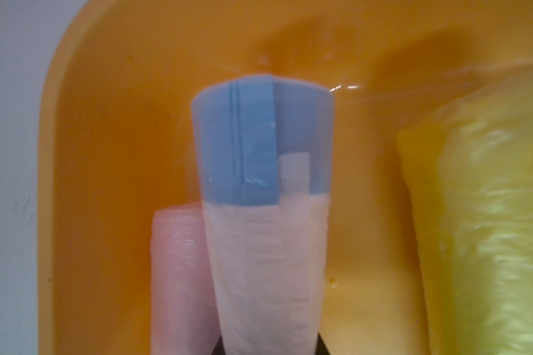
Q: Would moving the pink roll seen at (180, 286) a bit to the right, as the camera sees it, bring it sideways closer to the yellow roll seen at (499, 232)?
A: yes
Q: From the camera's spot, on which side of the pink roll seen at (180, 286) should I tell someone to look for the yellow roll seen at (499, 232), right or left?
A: right
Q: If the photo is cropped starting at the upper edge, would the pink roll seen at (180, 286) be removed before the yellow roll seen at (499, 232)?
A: no
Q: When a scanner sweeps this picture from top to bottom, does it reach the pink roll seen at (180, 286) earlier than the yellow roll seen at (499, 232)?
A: no
